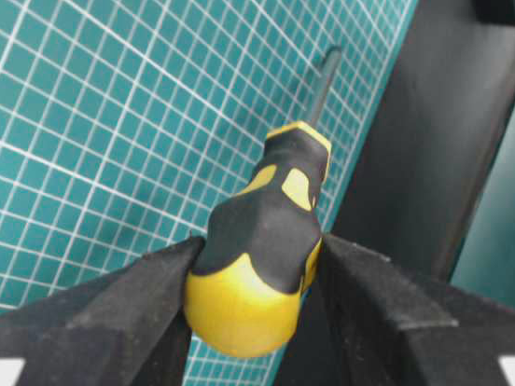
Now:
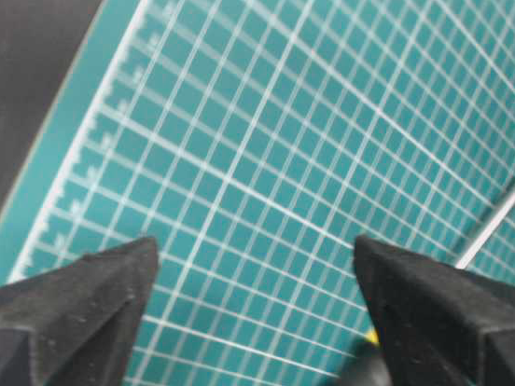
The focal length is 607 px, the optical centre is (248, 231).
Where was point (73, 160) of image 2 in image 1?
out of view
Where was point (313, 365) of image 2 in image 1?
hidden
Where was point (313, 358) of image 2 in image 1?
hidden
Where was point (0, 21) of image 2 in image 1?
out of view
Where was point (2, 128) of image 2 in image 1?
out of view
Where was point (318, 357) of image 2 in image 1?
hidden
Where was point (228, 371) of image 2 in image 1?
hidden
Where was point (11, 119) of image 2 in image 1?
out of view
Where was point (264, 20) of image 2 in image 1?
out of view
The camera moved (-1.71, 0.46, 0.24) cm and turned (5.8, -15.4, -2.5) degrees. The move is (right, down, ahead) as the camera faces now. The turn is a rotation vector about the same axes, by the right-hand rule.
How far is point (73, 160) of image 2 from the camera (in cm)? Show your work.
In image 1: out of view, so can't triangulate
Estimated depth: about 15.5 cm
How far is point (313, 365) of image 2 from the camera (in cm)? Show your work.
In image 1: hidden, so can't triangulate
Estimated depth: about 23.2 cm
